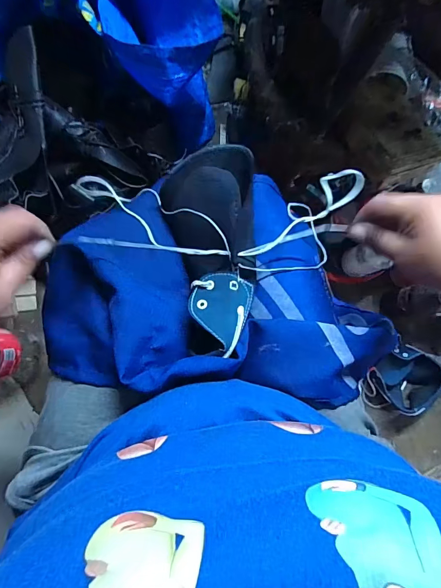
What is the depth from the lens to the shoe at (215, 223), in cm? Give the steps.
Edges: (220, 146), (223, 357)
Physical size across the line of sight ~ 20.3 cm
Size in the image = sqrt((223 - 220)**2 + (357 - 146)**2) = 211 px
Focal length ~ 360 px
Distance from the camera = focal length * physical size / size in the image = 360 * 20.3 / 211 = 34.6 cm
